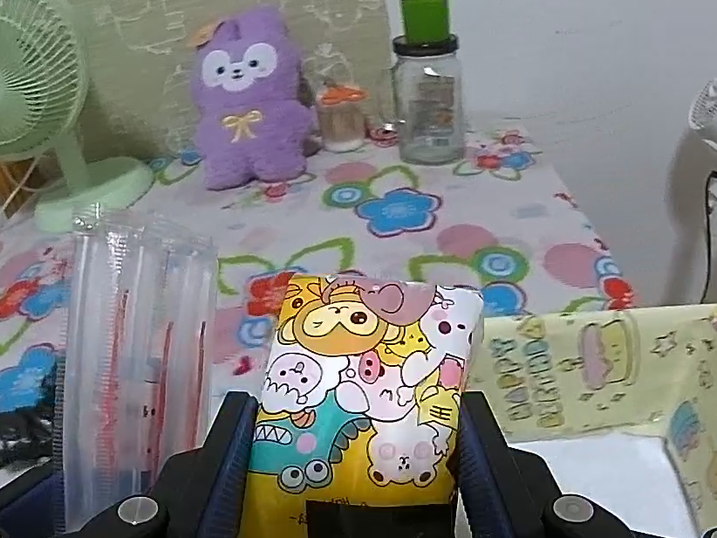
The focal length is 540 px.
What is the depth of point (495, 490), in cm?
8.6
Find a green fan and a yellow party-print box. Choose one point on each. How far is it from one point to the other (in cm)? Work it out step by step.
Green fan: at (2, 60), depth ≈ 43.4 cm
Yellow party-print box: at (351, 466), depth ≈ 10.6 cm
Offset in the image plane ≈ 44.2 cm
Depth offset = 43.4 − 10.6 = 32.8 cm
Straight-line distance = √(offset in the image plane² + depth offset²) = √(44.2² + 32.8²) = 55.0 cm
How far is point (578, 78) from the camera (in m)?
0.69
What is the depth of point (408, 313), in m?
0.13
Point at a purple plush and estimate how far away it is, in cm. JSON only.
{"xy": [254, 123], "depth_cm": 59.1}
